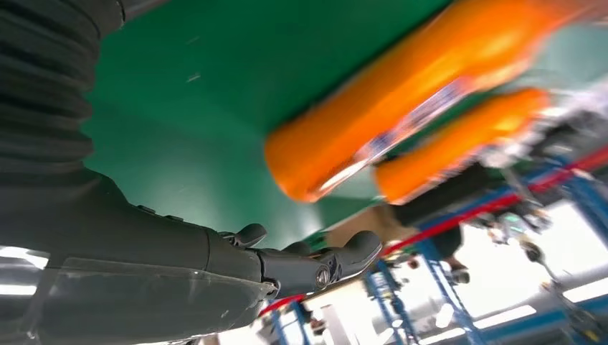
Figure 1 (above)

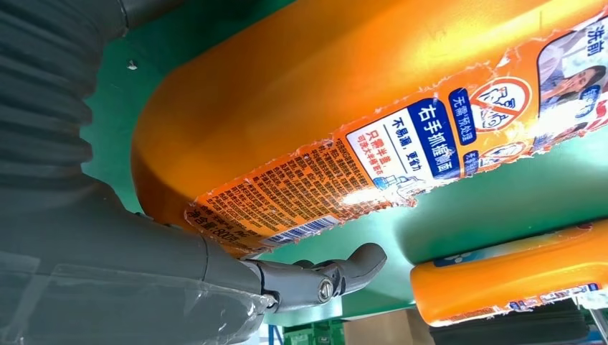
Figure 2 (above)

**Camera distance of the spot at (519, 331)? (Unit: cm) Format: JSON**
{"estimate_cm": 57.6}

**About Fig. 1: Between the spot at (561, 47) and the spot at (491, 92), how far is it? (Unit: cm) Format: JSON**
{"estimate_cm": 9.9}

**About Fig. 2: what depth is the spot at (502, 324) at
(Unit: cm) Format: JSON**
{"estimate_cm": 59.2}

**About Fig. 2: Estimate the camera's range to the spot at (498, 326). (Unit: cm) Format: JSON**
{"estimate_cm": 59.4}

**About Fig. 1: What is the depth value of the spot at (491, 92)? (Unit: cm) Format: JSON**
{"estimate_cm": 48.3}

